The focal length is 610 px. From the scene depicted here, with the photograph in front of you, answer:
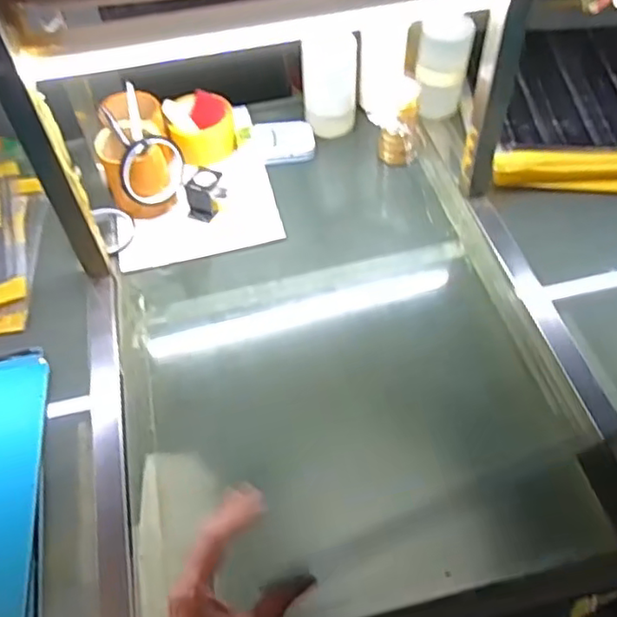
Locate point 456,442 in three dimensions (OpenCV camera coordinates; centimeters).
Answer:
(15.4, 14.0, 63.9)

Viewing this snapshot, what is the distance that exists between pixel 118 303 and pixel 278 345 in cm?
21.5

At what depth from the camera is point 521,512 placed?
590 mm

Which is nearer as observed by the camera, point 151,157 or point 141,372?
point 141,372

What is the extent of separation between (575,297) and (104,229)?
60.9 cm

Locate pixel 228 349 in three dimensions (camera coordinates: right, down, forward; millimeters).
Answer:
(-91, 47, 700)

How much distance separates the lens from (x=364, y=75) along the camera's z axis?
0.935 meters

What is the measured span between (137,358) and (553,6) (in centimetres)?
93.9

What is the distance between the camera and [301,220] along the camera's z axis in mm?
848

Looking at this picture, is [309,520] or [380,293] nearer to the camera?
[309,520]

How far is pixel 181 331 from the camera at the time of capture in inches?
28.47

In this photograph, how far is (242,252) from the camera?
801 millimetres

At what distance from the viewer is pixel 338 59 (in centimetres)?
87.0

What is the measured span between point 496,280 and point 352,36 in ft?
1.322

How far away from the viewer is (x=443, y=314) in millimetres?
728

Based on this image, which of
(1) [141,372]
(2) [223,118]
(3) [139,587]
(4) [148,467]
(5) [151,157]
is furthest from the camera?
(2) [223,118]

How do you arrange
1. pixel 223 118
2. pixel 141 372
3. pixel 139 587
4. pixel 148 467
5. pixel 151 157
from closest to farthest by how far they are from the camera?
pixel 139 587
pixel 148 467
pixel 141 372
pixel 151 157
pixel 223 118

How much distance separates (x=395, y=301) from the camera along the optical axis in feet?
2.426

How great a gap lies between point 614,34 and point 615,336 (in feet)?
2.225

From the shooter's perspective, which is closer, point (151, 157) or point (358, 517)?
point (358, 517)

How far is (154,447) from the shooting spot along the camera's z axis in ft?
2.104

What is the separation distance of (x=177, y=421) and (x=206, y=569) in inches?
10.08

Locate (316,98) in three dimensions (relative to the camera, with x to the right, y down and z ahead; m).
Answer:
(0.012, -0.309, 0.899)
